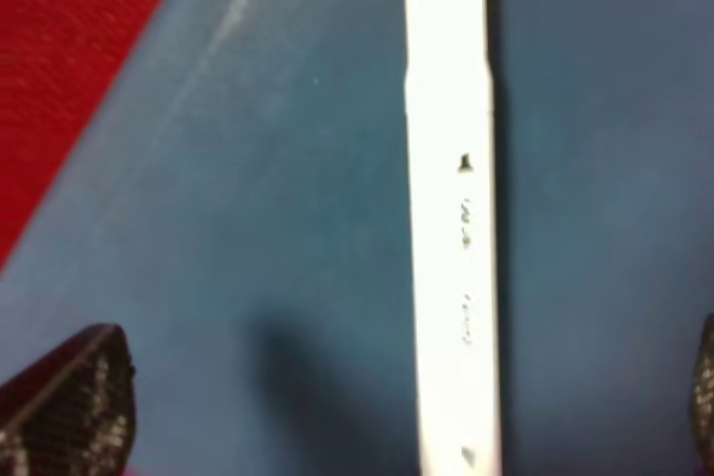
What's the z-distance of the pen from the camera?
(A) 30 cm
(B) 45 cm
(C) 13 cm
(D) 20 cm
C
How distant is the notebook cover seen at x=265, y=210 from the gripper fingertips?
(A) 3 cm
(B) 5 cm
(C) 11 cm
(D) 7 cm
B
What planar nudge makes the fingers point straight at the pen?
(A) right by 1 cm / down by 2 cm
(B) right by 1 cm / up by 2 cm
B
